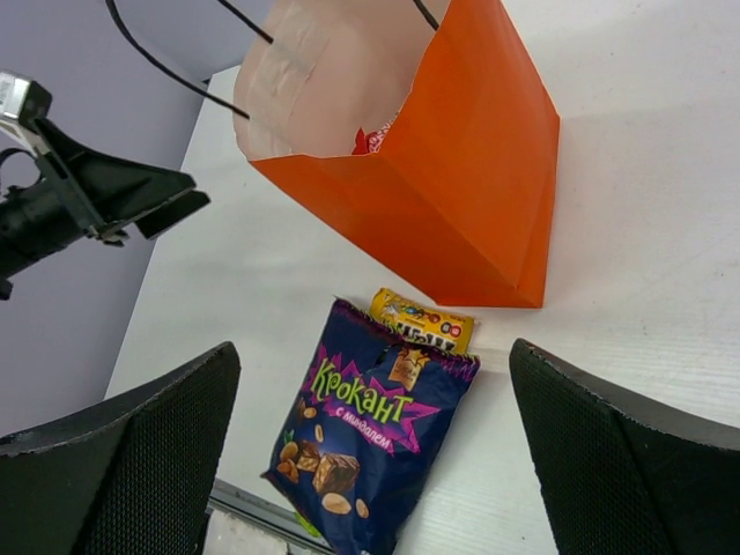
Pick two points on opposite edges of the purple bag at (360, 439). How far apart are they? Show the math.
True size ≈ 19.7 cm
Endpoints: (319, 532), (405, 338)
Apparent size = sqrt((405 - 319)^2 + (532 - 338)^2) = 212 px
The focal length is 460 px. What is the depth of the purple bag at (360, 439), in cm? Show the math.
Depth = focal length * true size / apparent size = 460 * 19.7 / 212 = 42.7 cm
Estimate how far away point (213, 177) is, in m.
0.799
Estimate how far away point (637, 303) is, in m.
0.382
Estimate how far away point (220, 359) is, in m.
0.130
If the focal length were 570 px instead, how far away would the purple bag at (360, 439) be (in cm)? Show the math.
Depth = focal length * true size / apparent size = 570 * 19.7 / 212 = 53.0 cm
